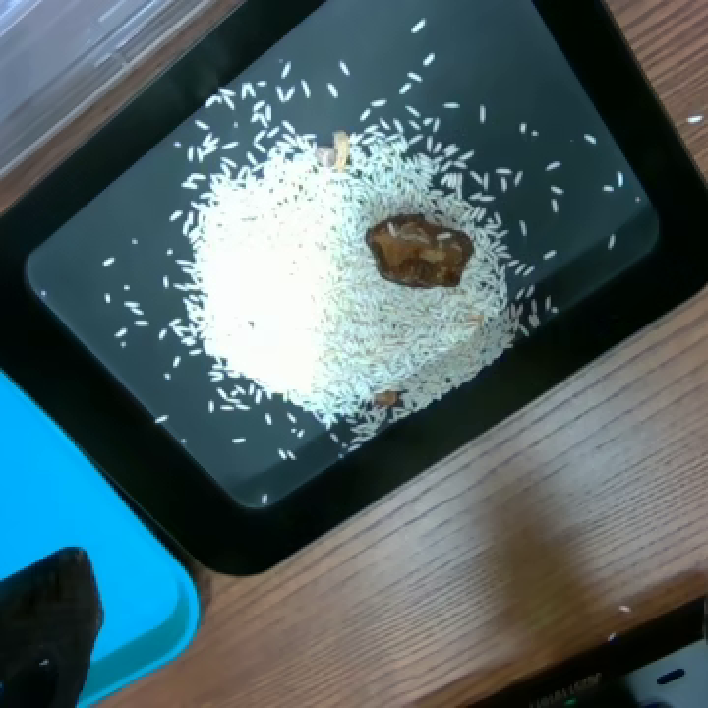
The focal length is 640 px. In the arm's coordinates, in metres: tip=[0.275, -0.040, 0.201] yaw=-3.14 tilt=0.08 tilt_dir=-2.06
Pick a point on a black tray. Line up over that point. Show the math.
Black tray: pixel (622, 286)
Where the gripper would land: (385, 279)
Error right in the picture ≈ 0.108 m
Error up in the picture ≈ -0.006 m
Picture right, in the arm's axes = (cos(yaw), sin(yaw)) = (cos(-3.14), sin(-3.14)) = (-1.000, -0.002)
Picture up, in the arm's axes = (-sin(yaw), cos(yaw)) = (0.002, -1.000)
Move = error right * picture right + error up * picture up = 0.108 * (-1.000, -0.002) + (-0.006) * (0.002, -1.000) = (-0.108, 0.006) m
New position = tip + move = (0.275, -0.040) + (-0.108, 0.006) = (0.167, -0.034) m
Distance to move = sqrt((-0.108)^2 + 0.006^2) = 0.108 m
Lined up to begin with (within 0.02 m)? 0.108 >= 0.02, so no
